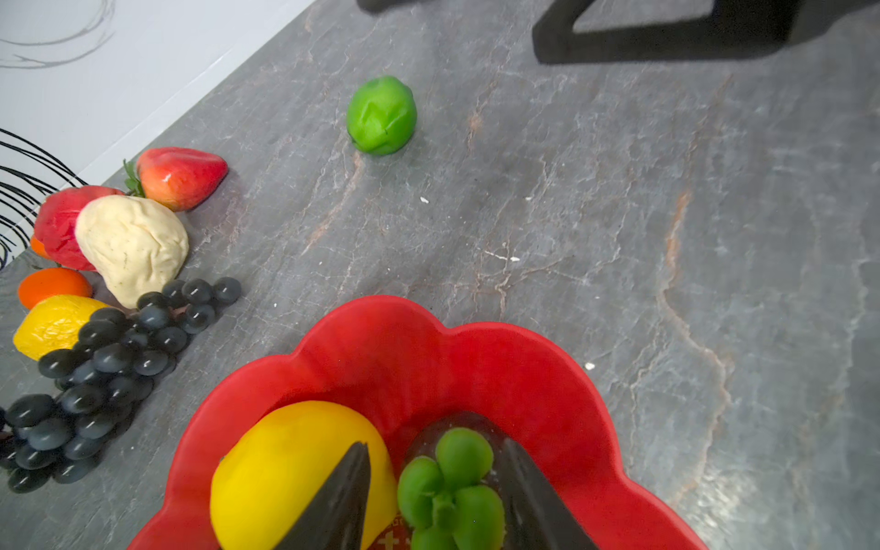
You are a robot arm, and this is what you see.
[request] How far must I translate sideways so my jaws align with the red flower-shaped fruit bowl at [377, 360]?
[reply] Left: 1.4 inches.
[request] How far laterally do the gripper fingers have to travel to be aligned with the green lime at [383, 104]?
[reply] Left: 1.7 inches.
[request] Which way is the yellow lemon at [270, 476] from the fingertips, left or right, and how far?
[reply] Left: 2.7 inches.
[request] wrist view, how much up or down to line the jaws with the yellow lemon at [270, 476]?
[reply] Down: 1.5 inches.
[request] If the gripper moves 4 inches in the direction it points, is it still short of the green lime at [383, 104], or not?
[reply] Yes.
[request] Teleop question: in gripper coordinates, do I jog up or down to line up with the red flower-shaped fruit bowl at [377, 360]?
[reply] Down.
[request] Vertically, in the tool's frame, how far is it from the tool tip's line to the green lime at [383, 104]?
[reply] Up: 3.7 inches.
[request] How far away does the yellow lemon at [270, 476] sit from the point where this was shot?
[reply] 5.0 inches.
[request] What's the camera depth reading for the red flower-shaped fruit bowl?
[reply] 7.0 inches.
